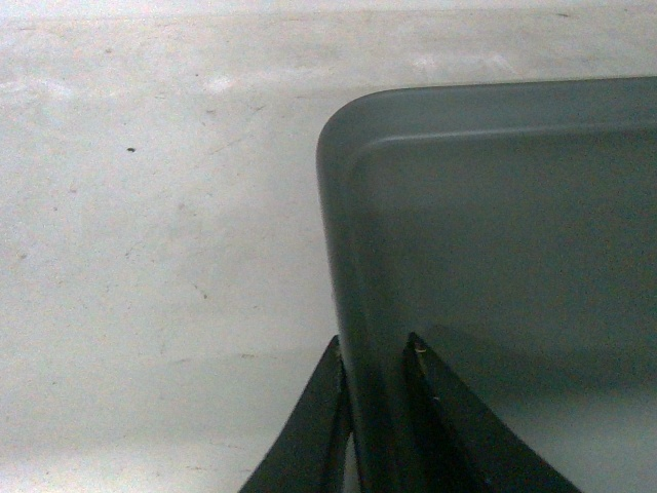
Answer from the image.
[INFO] camera distance difference point x=611, y=39 vs the tray at x=513, y=227 (centimeters): 8.9
[INFO] camera distance difference point x=581, y=211 vs point x=133, y=385 (centimeters): 2.4
[INFO] camera distance difference point x=241, y=70 vs point x=198, y=141 (centimeters): 3.0
